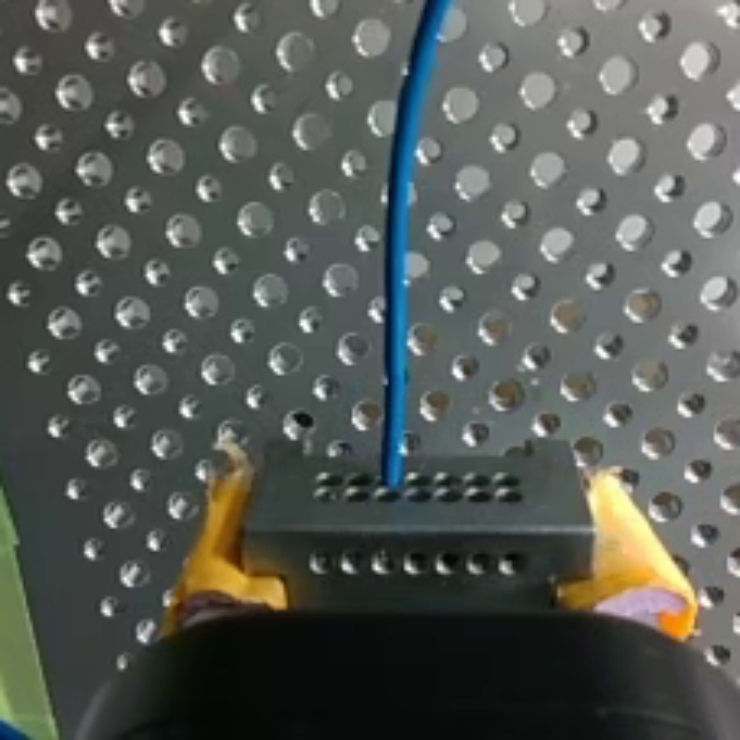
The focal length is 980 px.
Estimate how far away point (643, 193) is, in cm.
25.8
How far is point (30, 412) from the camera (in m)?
0.29
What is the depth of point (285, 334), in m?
0.28
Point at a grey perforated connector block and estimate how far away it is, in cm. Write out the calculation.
Location: (467, 539)
Endpoints: (245, 529), (591, 525)
Size in pixels = √((591 - 245)² + (529 - 525)²) = 346 px
Real size ≈ 4.0 cm
Depth = focal length × real size / size in pixels = 980 × 4.0 / 346 = 11.3 cm
